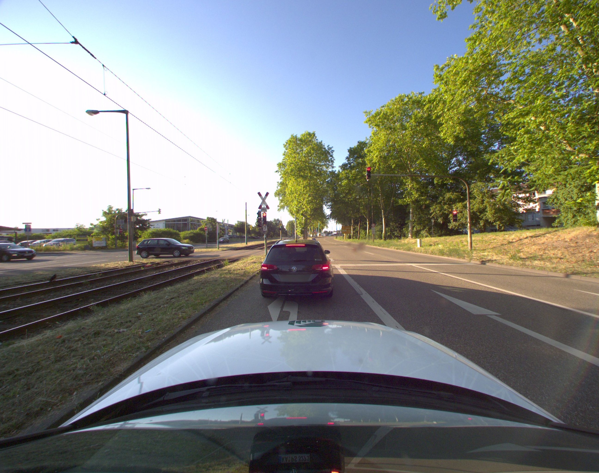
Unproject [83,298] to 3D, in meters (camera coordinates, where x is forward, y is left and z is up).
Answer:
(6.36, 6.26, -1.77)

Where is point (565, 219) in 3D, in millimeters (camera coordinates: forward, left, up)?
(17407, -20329, 1169)

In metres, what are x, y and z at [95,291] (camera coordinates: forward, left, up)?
(6.72, 6.23, -1.66)

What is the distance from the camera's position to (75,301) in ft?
19.7

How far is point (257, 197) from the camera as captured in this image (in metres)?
15.4

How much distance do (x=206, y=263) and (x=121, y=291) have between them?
6.99 metres

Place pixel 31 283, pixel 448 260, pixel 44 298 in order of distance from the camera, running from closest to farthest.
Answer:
pixel 44 298 < pixel 31 283 < pixel 448 260

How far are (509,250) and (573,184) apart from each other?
8.06 metres

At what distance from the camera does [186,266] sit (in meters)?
13.2

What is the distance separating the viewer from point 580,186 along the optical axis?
15098 millimetres

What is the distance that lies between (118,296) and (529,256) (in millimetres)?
17073

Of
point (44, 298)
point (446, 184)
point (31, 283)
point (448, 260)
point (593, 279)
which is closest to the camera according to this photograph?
point (44, 298)

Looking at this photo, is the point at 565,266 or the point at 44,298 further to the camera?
the point at 565,266

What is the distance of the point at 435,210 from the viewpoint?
2801 cm

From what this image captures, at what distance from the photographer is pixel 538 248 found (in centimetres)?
1203

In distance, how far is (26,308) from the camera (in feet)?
16.7

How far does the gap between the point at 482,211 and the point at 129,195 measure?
1339 inches

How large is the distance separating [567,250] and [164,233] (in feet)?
185

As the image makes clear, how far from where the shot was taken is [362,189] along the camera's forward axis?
1886 inches

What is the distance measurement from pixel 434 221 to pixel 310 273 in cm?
3516

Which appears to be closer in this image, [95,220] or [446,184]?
[446,184]

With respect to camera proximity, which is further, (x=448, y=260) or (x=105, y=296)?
(x=448, y=260)

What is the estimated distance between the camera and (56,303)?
568cm
